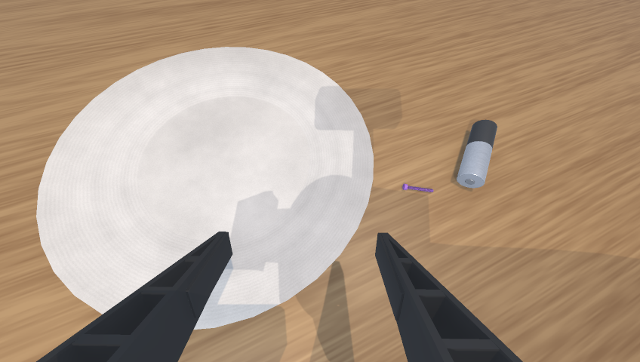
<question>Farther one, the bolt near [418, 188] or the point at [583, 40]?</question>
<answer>My answer is the point at [583, 40].</answer>
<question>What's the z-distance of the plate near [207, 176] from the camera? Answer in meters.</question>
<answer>It's 0.186 meters away.</answer>
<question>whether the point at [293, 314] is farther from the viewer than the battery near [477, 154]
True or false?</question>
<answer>false</answer>
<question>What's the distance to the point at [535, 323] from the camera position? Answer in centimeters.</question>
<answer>I'd estimate 15.9 centimeters.</answer>
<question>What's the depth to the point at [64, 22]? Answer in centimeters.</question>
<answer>Somewhere near 26.2 centimeters.</answer>
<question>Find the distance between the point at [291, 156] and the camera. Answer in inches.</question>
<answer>Looks like 7.9 inches.</answer>
